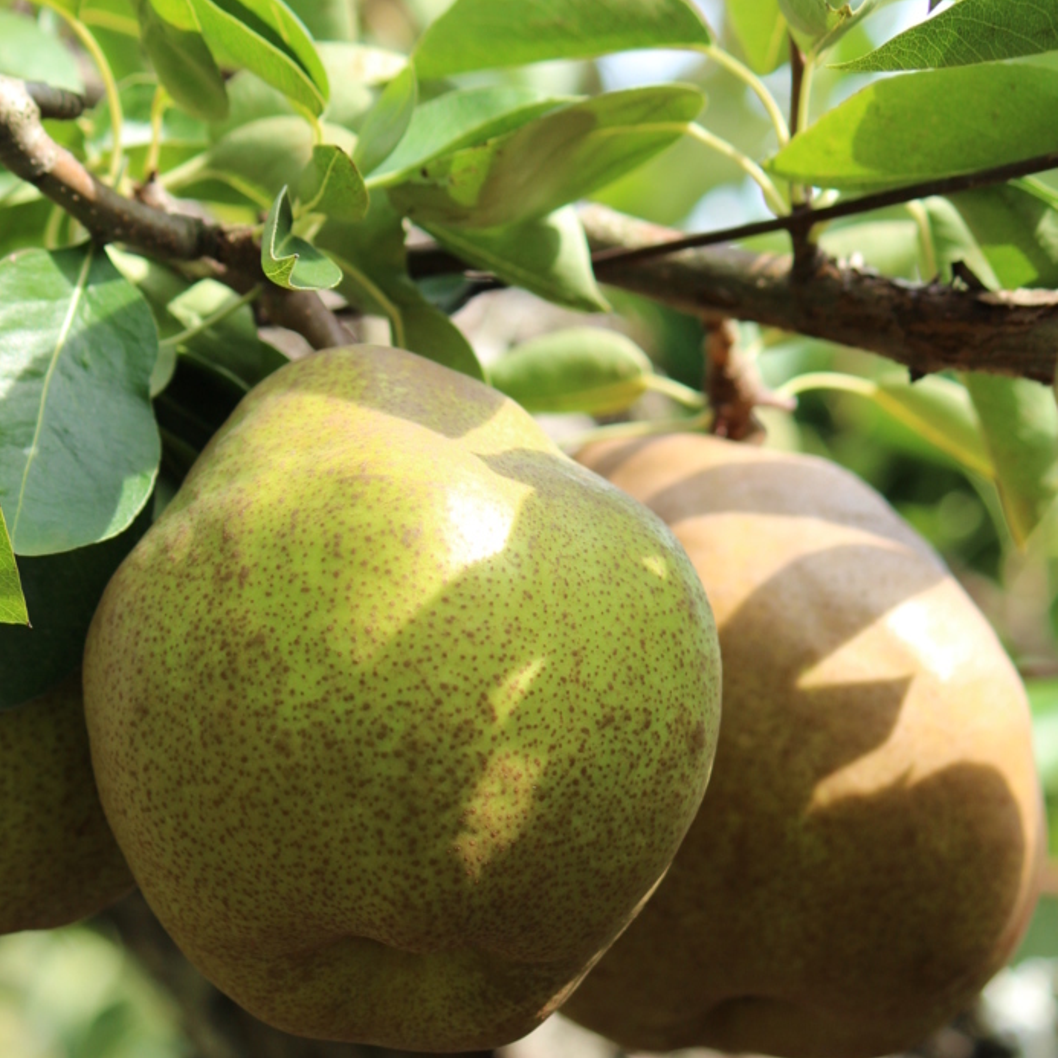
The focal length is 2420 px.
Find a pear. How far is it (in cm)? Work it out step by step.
Position in the image: (397, 710)
Opposite edges: (376, 347), (420, 1045)
Apparent size = √((420 - 376)² + (1045 - 347)²) = 699 px
Real size ≈ 8.6 cm
Distance from the camera = focal length × real size / apparent size = 2420 × 8.6 / 699 = 29.8 cm
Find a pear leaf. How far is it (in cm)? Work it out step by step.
Position in the image: (57, 393)
Opposite edges: (35, 249), (83, 542)
Apparent size = √((83 - 35)² + (542 - 249)²) = 297 px
Real size ≈ 3.9 cm
Distance from the camera = focal length × real size / apparent size = 2420 × 3.9 / 297 = 31.8 cm
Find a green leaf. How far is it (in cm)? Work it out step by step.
Position in the image: (547, 158)
Opposite edges: (405, 209), (706, 99)
Apparent size = √((706 - 405)² + (209 - 99)²) = 320 px
Real size ≈ 4.6 cm
Distance from the camera = focal length × real size / apparent size = 2420 × 4.6 / 320 = 34.8 cm
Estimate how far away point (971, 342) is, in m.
0.351
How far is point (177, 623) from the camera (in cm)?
29.9
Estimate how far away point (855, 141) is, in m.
0.328
